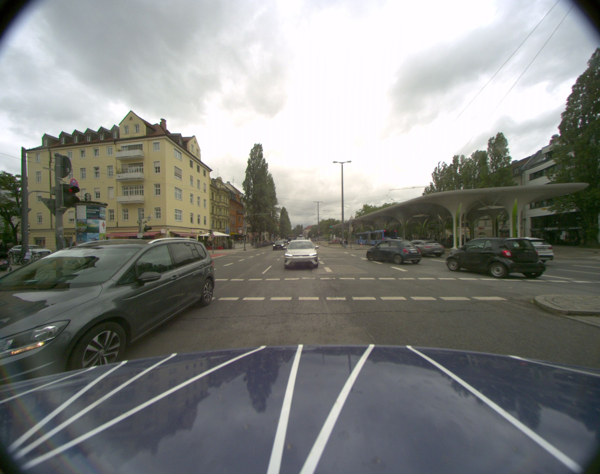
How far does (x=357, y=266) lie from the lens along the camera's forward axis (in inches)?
486

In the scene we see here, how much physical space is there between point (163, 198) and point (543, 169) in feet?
233

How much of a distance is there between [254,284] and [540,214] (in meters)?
62.2

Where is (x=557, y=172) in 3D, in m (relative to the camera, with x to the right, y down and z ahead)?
(39.45, -10.33, 32.43)

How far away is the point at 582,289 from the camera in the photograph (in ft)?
22.3

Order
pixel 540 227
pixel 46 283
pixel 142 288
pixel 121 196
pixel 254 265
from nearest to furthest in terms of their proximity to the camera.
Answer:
pixel 142 288 < pixel 46 283 < pixel 254 265 < pixel 121 196 < pixel 540 227

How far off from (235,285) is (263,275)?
224 centimetres

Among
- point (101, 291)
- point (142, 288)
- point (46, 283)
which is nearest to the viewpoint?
point (101, 291)

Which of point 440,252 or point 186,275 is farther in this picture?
point 440,252

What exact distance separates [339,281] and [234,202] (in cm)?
6303

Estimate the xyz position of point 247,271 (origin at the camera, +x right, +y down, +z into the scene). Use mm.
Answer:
(-2907, 1744, 11330)

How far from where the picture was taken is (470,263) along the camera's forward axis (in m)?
8.79

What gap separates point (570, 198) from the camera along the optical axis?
1243 inches

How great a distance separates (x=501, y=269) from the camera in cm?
758

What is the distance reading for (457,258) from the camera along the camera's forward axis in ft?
30.5

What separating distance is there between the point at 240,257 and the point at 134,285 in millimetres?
17719

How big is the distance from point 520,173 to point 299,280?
64.8m

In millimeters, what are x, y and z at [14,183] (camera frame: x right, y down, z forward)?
(-53834, -10463, 39520)

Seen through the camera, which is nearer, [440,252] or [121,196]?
[440,252]

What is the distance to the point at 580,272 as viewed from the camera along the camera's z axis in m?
10.4

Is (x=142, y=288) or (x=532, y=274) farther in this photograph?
(x=532, y=274)

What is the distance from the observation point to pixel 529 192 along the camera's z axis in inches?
865

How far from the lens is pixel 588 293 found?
6.24m
